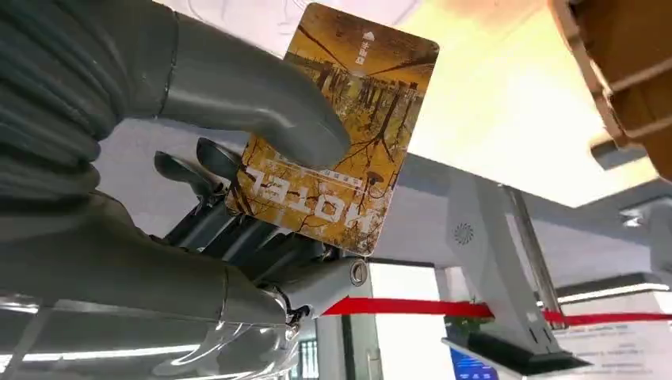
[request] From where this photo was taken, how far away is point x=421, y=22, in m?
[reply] 0.227 m
